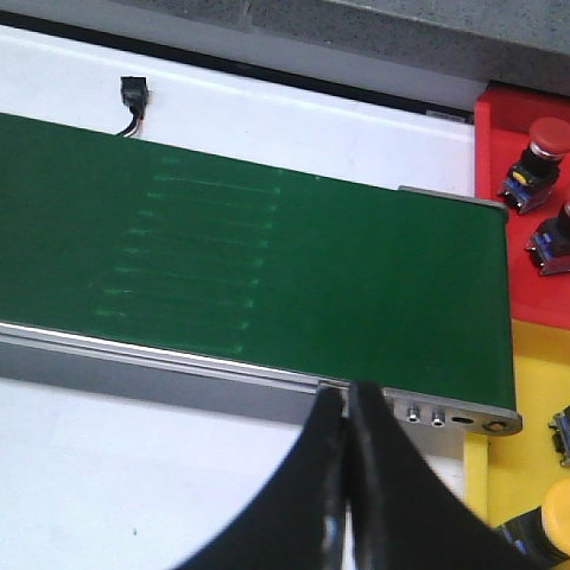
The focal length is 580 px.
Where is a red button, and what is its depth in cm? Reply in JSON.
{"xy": [553, 135], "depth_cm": 44.4}
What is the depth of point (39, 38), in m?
0.54
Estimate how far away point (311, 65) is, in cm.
54.4
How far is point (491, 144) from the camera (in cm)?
54.6
